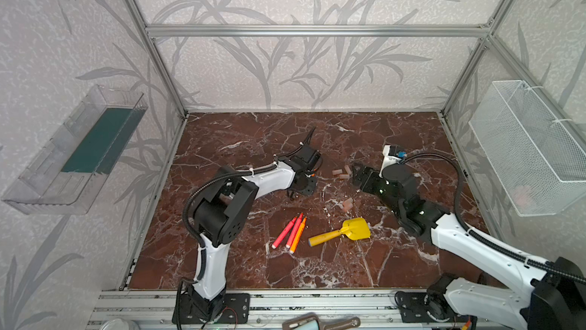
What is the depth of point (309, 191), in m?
0.889
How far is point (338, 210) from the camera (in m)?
0.942
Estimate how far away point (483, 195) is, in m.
1.031
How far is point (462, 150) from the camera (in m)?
1.164
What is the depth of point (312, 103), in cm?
125.6
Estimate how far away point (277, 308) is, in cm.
76.6
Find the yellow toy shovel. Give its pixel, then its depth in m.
(356, 228), 0.898 m
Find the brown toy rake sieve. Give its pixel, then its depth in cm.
(291, 323), 72.9 cm
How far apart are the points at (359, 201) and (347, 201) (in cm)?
4.2
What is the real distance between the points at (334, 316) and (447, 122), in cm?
95.1
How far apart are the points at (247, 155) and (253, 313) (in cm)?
53.6
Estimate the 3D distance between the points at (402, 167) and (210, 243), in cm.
44.2
